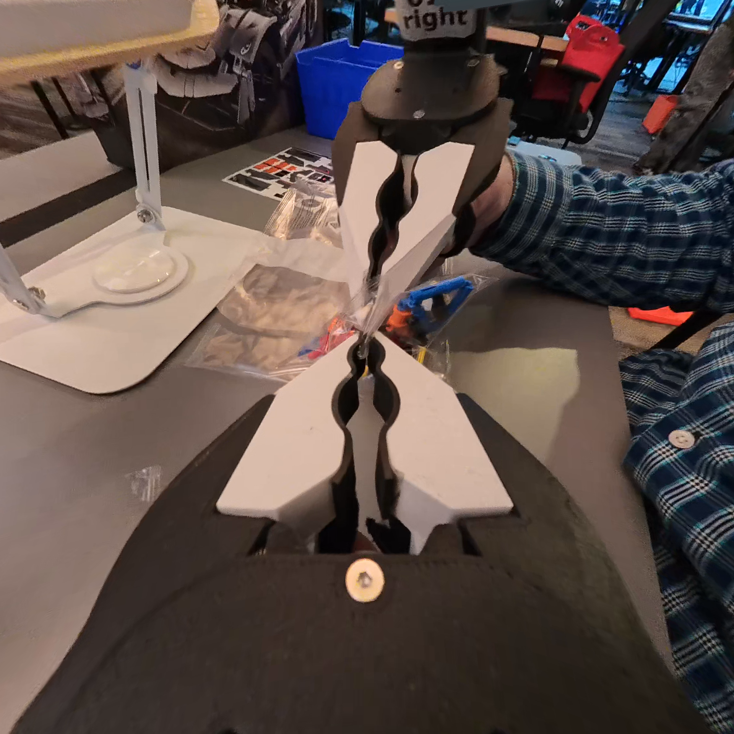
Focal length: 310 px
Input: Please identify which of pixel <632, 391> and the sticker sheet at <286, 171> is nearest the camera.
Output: Closer: pixel <632, 391>
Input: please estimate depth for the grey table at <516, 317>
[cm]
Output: Roughly 29.9cm.
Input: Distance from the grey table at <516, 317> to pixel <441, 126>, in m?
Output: I get 0.193m.
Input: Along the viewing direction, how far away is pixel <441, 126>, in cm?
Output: It's about 15.8cm away.
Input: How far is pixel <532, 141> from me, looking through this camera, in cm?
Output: Around 187.9cm.
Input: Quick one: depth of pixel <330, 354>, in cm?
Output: Approximately 11.4cm.
